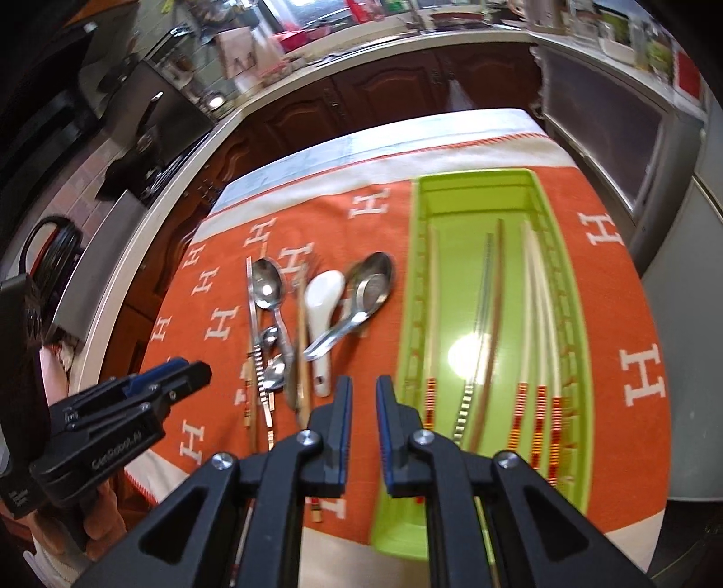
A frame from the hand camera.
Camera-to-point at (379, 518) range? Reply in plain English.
About 12.3 cm.
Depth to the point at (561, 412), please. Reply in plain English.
Its depth is about 14.2 cm.
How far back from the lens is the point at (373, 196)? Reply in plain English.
I'd estimate 32.0 cm.
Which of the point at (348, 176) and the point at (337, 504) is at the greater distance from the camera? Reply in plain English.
It would be the point at (348, 176).
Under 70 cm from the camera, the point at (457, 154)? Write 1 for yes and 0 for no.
1
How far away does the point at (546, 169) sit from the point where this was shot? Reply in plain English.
24.9 cm.
